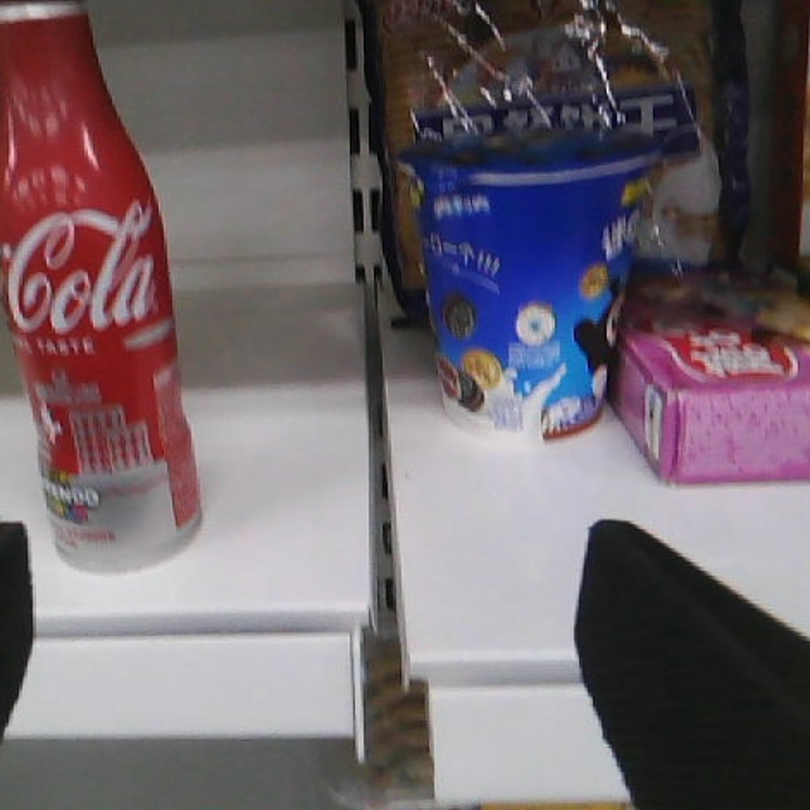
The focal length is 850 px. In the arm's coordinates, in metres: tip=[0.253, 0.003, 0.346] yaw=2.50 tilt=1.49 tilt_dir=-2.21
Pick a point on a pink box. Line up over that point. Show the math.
Pink box: at (741, 397)
Where the gripper would land: below the picture
Gap right in the picture ≈ 0.142 m
Gap up in the picture ≈ 0.159 m
Picture right, in the arm's axes = (cos(yaw), sin(yaw)) = (cos(2.50), sin(2.50)) = (-0.801, 0.598)
Picture up, in the arm's axes = (-sin(yaw), cos(yaw)) = (-0.598, -0.801)
Move = gap right · picture right + gap up · picture up = 0.142 · (-0.801, 0.598) + 0.159 · (-0.598, -0.801) = (-0.209, -0.042) m
Target = tip + move = (0.253, 0.003) + (-0.209, -0.042) = (0.044, -0.039) m
Length of the move = √((-0.209)² + (-0.042)²) = 0.213 m
Lined up before the move (within 0.02 m)? 0.213 ≥ 0.02, so no
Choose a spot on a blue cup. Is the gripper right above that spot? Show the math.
Blue cup: at (533, 276)
Where the gripper would land: below the picture
Gap right in the picture ≈ 0.081 m
Gap up in the picture ≈ 0.196 m
Picture right, in the arm's axes = (cos(yaw), sin(yaw)) = (cos(2.50), sin(2.50)) = (-0.801, 0.598)
Picture up, in the arm's axes = (-sin(yaw), cos(yaw)) = (-0.598, -0.801)
Move = gap right · picture right + gap up · picture up = 0.081 · (-0.801, 0.598) + 0.196 · (-0.598, -0.801) = (-0.182, -0.109) m
Target = tip + move = (0.253, 0.003) + (-0.182, -0.109) = (0.071, -0.106) m
Length of the move = √((-0.182)² + (-0.109)²) = 0.212 m
Lined up (within 0.02 m)? 0.212 ≥ 0.02, so no
